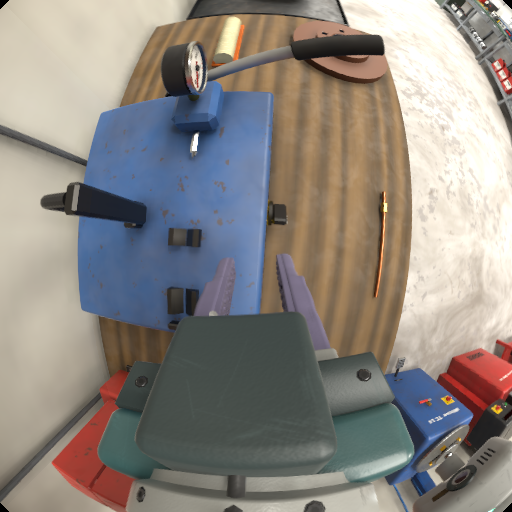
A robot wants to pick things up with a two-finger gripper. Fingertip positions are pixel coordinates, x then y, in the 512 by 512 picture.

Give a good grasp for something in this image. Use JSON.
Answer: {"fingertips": [[157, 74], [216, 64]]}

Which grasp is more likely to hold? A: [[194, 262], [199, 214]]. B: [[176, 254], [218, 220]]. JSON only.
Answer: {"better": "A", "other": "slips"}

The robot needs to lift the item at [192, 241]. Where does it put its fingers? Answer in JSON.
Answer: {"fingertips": [[195, 210], [199, 265]]}

